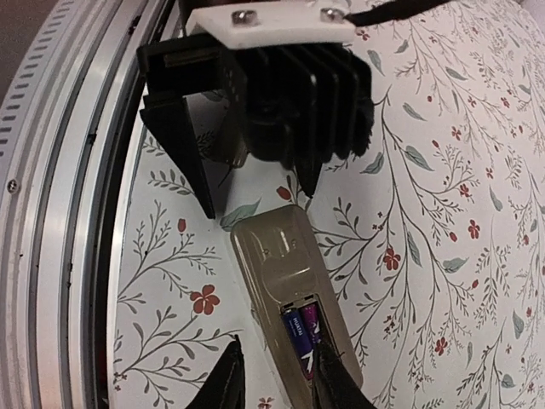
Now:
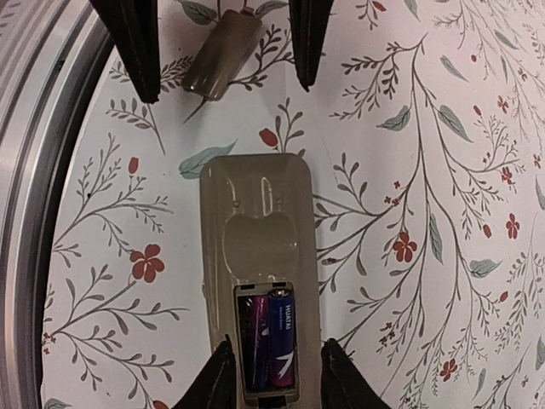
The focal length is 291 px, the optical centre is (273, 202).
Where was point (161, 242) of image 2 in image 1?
[214, 282]
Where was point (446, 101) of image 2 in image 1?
[410, 142]
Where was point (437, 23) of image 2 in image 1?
[398, 74]
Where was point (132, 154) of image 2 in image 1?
[179, 216]
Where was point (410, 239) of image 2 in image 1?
[395, 253]
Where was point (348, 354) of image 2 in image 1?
[363, 343]
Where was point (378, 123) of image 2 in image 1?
[361, 170]
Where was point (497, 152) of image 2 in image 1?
[455, 173]
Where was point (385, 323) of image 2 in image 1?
[386, 316]
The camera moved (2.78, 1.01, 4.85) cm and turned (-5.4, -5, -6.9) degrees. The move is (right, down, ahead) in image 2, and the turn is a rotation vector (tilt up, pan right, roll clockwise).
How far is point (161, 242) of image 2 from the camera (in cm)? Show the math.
In image 1: (214, 282)
Lens distortion: too large to triangulate
Estimated depth ≈ 13.2 cm
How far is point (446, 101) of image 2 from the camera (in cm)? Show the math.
In image 1: (410, 142)
Lens distortion: too large to triangulate
Estimated depth ≈ 15.9 cm
